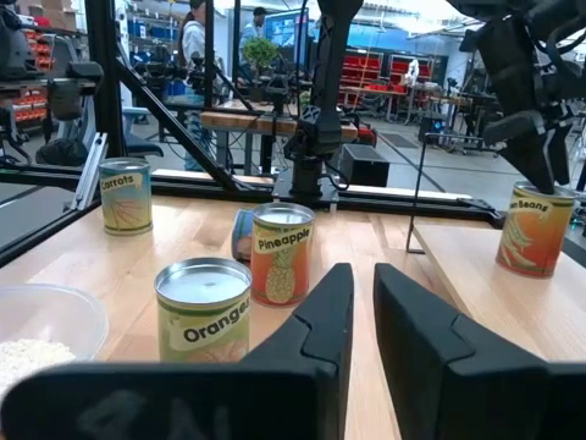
Please tell me whether the spot at pixel (375, 78) or the spot at pixel (122, 259) is farther from the camera.
The spot at pixel (375, 78)

What's farther from the viewpoint: the spot at pixel (431, 414) or the spot at pixel (187, 242)?
The spot at pixel (187, 242)

Next: the spot at pixel (87, 315) or the spot at pixel (139, 204), which is closer to the camera?
The spot at pixel (87, 315)

how far away is the spot at pixel (537, 182) from the camera in this shot
Report lengths in centimetres.
45 cm

